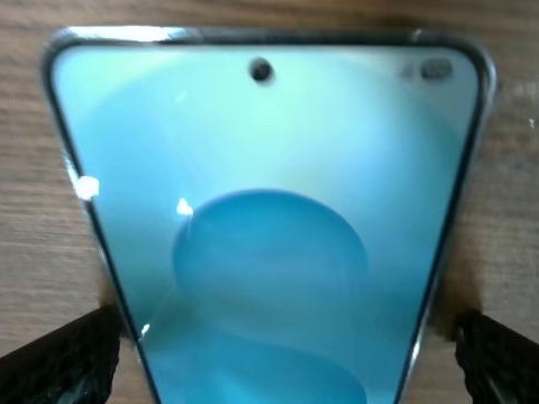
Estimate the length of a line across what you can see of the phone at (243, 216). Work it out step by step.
True size ~ 7.8 cm
Endpoints: (88, 214), (453, 219)
Size in pixels = sqrt((453 - 88)**2 + (219 - 214)**2) = 365 px
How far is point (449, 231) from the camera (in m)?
0.079
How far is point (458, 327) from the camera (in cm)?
9.6
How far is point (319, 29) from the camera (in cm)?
6.0
